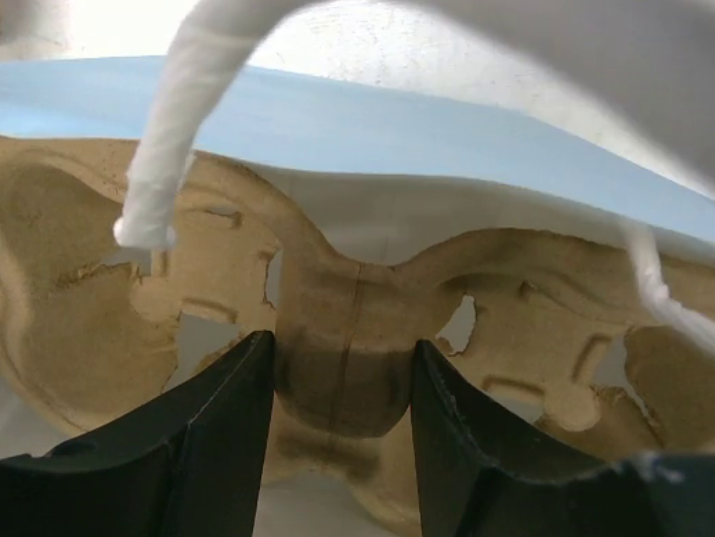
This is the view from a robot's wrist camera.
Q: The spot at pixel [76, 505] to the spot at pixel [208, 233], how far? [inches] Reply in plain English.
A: About 4.2 in, straight-line.
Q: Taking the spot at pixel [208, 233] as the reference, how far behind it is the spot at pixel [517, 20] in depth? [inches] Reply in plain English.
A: 6.5 in more distance.
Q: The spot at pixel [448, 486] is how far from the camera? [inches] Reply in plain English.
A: Somewhere near 3.3 in.
